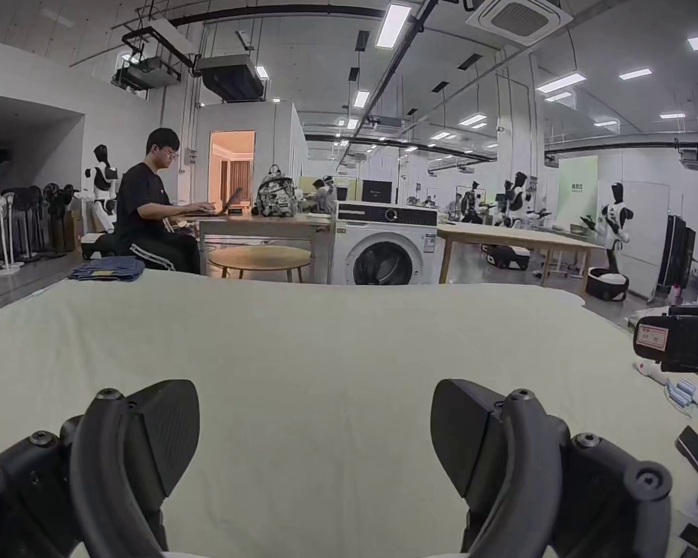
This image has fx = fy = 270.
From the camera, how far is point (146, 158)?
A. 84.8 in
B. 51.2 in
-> B
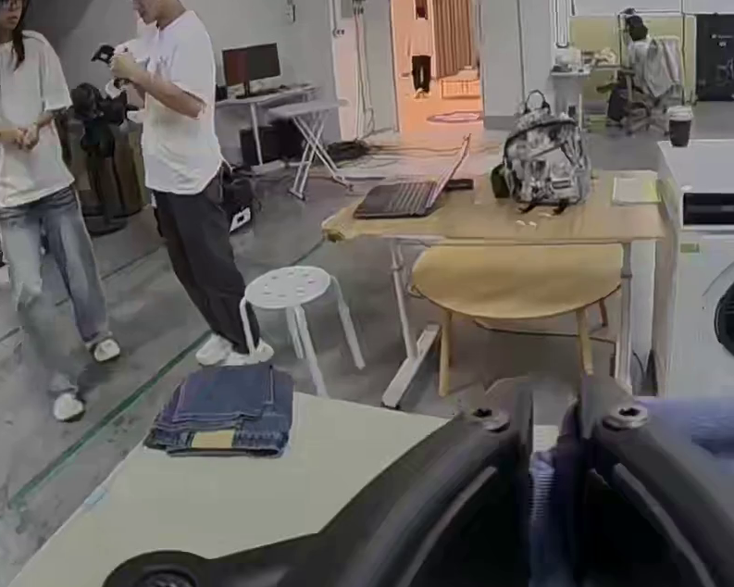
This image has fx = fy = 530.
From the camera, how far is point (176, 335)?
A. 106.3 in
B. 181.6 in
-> A
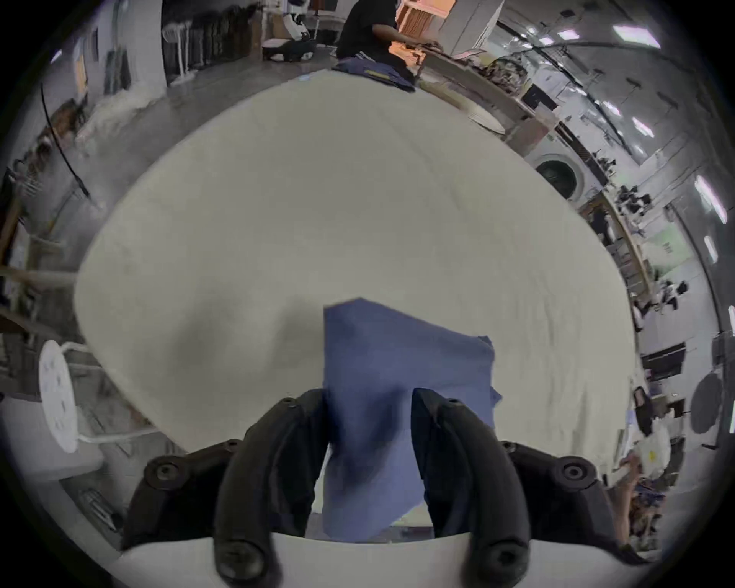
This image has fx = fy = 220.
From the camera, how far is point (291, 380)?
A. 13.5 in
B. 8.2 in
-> B
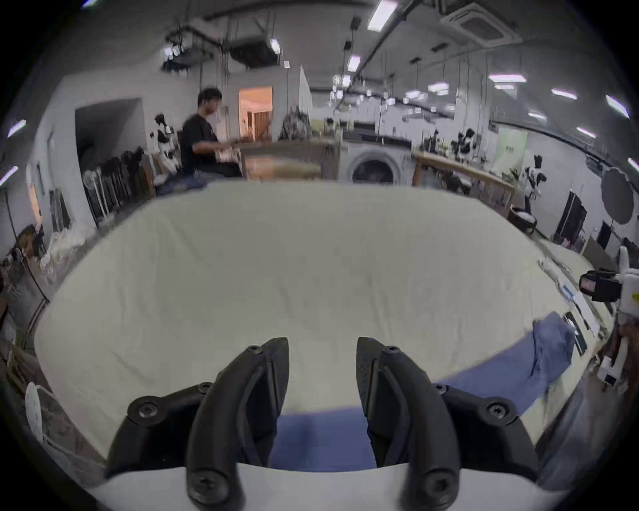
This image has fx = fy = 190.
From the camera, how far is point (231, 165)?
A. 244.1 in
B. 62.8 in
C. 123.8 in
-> B
